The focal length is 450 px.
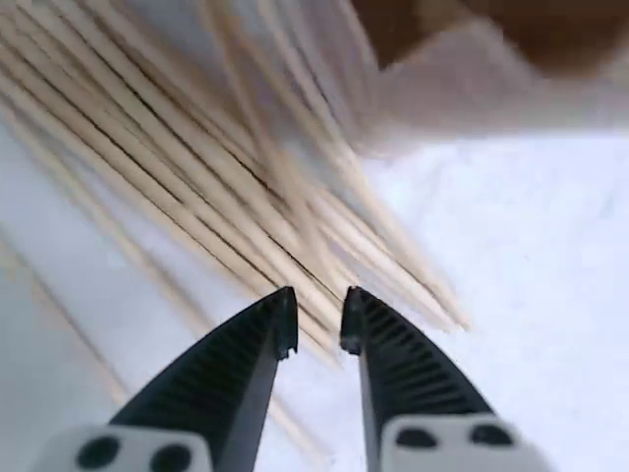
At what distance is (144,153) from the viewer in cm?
16.6

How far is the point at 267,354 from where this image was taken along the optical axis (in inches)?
4.29

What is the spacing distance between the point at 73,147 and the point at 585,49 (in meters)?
0.202

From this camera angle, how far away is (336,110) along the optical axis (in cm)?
17.1

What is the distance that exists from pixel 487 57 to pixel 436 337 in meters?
0.116

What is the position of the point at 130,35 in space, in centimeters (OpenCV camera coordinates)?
(-6.5, -7.0, 16.2)

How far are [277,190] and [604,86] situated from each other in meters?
0.140

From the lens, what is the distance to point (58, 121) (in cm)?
16.2

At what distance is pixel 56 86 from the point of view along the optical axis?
6.32 inches

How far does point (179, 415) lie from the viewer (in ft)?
0.271

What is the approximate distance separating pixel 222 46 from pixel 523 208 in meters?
0.136

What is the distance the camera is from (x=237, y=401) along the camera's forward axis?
0.087 metres

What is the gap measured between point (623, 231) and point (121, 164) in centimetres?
20.9

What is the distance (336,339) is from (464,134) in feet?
0.319

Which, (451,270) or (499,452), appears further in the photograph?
(451,270)

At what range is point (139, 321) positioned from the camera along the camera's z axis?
0.177 meters

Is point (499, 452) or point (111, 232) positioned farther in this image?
point (111, 232)

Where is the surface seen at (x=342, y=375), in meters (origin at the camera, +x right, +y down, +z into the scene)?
(0.014, 0.062, 0.189)

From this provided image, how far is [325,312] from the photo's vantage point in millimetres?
178

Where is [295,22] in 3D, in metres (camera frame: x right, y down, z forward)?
(-0.005, -0.076, 0.164)
